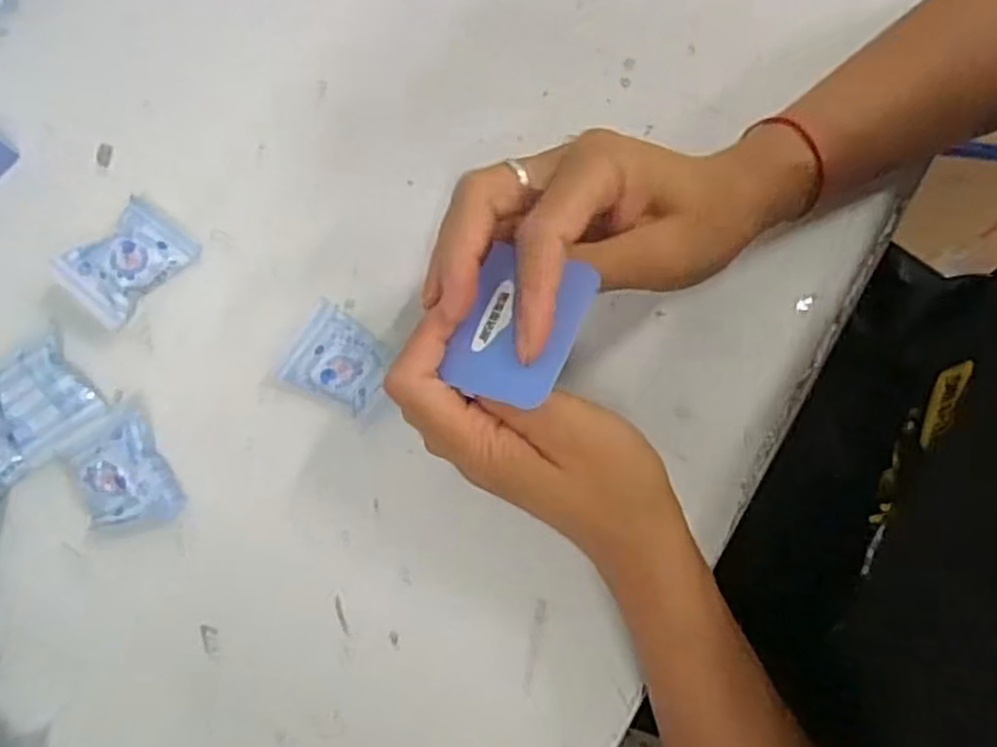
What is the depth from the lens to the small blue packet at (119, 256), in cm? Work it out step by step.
Edge pixels: (81, 305), (174, 222)
Physical span parallel to the image plane ≈ 6.2 cm
Span in the image = sqrt((174 - 81)^2 + (305 - 222)^2) = 125 px
Focal length ≈ 760 px
Distance = focal length * physical span / span in the image = 760 * 6.2 / 125 = 37.7 cm
